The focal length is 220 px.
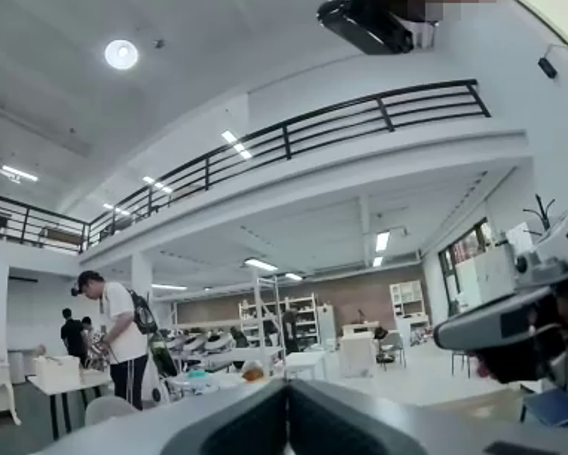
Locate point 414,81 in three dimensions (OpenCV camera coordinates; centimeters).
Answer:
(179.5, -215.3, 273.0)

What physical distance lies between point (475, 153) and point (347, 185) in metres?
1.424

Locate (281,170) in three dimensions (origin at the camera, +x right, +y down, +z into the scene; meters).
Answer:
(-0.025, -0.634, 2.481)

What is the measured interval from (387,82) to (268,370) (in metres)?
4.086

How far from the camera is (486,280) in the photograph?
2.318 meters

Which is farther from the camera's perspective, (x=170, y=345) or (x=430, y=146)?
(x=170, y=345)

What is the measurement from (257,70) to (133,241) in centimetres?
348.1

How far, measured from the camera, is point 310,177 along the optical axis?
2.433m

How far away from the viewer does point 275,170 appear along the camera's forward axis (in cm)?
251.0

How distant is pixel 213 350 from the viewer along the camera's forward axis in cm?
247.6

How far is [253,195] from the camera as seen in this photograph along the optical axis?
103.50 inches

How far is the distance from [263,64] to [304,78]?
2.344 feet

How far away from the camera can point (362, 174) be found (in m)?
2.244

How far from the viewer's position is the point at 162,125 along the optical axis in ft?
13.143

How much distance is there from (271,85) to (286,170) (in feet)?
6.984

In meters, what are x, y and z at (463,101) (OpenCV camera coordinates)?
(2.259, -1.728, 2.323)

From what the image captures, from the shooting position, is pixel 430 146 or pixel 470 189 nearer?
pixel 430 146

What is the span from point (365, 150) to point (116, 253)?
4.104 m

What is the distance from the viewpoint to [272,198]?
2527 mm

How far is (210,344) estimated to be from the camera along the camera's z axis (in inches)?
100.28
